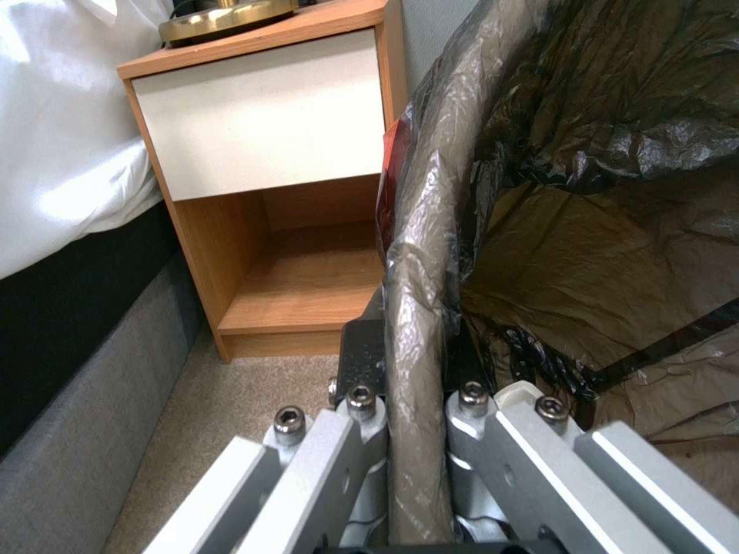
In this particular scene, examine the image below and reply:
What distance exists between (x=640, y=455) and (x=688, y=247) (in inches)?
6.67

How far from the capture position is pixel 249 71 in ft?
1.670

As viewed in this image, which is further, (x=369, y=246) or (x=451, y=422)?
(x=369, y=246)

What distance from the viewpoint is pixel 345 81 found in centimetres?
49.5

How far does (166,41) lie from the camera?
586 mm

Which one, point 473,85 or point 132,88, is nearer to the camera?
point 473,85

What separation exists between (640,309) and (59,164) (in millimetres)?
620

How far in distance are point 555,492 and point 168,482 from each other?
64.8 centimetres

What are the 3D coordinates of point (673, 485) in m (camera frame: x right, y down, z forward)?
(0.056, 0.028, 0.069)

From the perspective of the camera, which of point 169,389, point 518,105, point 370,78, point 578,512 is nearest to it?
point 578,512

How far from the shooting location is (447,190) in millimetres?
107

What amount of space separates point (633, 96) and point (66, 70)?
2.033ft

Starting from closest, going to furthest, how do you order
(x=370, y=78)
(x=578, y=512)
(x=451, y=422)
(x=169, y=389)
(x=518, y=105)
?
(x=578, y=512) → (x=451, y=422) → (x=518, y=105) → (x=370, y=78) → (x=169, y=389)

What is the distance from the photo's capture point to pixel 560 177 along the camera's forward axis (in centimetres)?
19.6

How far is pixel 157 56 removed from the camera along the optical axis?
0.533 m

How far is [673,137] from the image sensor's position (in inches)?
6.76

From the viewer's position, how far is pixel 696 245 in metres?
0.192

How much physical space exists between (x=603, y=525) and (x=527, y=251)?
17.6cm

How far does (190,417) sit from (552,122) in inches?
26.53

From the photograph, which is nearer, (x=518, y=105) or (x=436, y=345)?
(x=436, y=345)

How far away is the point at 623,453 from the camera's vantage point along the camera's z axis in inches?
3.03

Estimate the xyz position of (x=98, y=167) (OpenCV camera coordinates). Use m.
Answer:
(-0.379, -0.122, 0.523)

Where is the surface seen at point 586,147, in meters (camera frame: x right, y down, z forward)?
(0.108, -0.051, 0.185)
